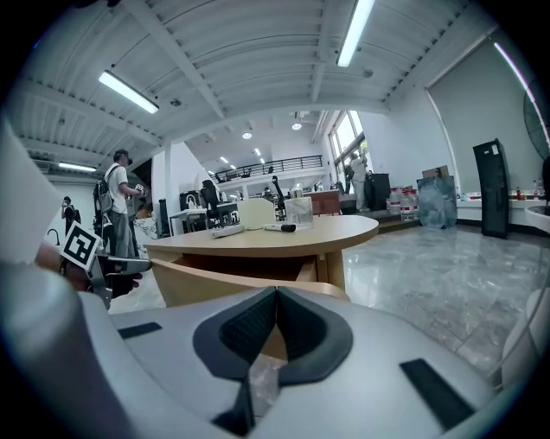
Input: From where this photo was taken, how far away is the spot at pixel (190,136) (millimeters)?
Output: 2540 millimeters
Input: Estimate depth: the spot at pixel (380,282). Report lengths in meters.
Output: 0.658 meters
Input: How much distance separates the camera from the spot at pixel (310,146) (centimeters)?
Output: 603.4 centimeters
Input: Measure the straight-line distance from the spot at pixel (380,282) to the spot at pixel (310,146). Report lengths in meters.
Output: 6.864 meters
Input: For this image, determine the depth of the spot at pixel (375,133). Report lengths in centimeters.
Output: 284.7 centimeters
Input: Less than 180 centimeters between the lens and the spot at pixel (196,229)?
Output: No
